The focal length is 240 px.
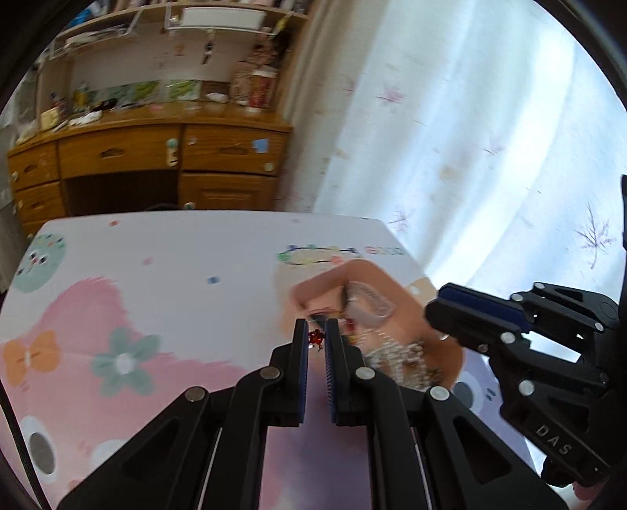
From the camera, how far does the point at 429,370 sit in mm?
229

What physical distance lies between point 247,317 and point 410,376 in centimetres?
17.9

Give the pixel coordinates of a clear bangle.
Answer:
[368,304]

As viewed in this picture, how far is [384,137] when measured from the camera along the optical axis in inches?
16.52

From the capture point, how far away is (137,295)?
204 millimetres

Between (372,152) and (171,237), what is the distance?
397 mm

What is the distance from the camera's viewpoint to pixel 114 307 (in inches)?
7.22

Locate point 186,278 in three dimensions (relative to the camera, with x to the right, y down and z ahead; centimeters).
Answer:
(-14.0, 1.4, 24.2)

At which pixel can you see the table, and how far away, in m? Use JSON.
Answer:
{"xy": [176, 255], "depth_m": 0.261}

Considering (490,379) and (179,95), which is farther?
(179,95)

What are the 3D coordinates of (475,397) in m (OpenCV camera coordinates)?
(0.208, 0.168, 0.221)

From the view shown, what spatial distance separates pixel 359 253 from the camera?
0.371 meters

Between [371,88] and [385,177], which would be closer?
[371,88]

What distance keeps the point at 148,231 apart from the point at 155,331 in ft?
0.526

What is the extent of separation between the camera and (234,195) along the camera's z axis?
0.773m

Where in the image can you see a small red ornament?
(316, 336)

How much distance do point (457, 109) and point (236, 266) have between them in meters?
0.388

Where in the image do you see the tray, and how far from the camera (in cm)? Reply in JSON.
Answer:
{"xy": [451, 349], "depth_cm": 22.4}

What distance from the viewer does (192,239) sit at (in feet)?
0.947

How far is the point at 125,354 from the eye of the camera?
6.23 inches

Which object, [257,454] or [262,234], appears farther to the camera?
[262,234]
